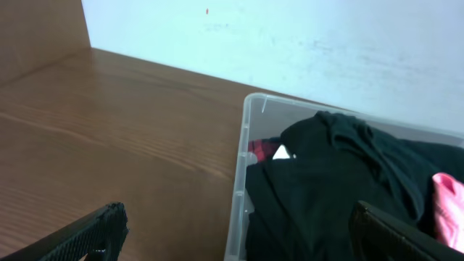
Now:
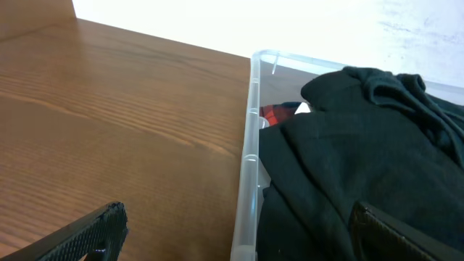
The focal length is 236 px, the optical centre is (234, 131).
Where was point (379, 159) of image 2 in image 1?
[332, 193]
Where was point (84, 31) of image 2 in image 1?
[100, 61]
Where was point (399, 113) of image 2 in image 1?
[354, 155]
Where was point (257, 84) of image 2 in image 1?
[246, 129]
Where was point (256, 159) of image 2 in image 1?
[242, 194]
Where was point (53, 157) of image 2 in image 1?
[81, 181]
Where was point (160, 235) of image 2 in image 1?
[170, 248]
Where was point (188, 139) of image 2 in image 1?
[192, 164]
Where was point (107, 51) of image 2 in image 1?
[120, 81]
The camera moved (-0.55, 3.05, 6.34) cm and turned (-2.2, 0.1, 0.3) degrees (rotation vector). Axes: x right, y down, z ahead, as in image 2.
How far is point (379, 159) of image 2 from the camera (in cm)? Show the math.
Match in image 1: (332, 193)
Lens distortion: small
Corrected for the turn = (332, 193) rotated by (2.2, -0.1, -0.3) degrees = (331, 183)
Disparity in x = 331 − 379 = -48 px
Pixels from centre = 331 − 234 = 97 px
Depth = (focal length × move right − pixels from centre × move ahead) ÷ disparity = (236 × (-0.55) − 97 × 6.34) ÷ (-48) = (-129.8 − 614.98) ÷ (-48) = -744.78 ÷ (-48) = 15.5 cm
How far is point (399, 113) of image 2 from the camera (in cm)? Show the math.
Match in image 1: (354, 155)
Lens distortion: small
Corrected for the turn = (354, 155) rotated by (2.2, -0.1, -0.3) degrees = (353, 145)
Disparity in x = 353 − 399 = -46 px
Pixels from centre = 353 − 234 = 119 px
Depth = (focal length × move right − pixels from centre × move ahead) ÷ disparity = (236 × (-0.55) − 119 × 6.34) ÷ (-46) = (-129.8 − 754.46) ÷ (-46) = -884.26 ÷ (-46) = 19.2 cm
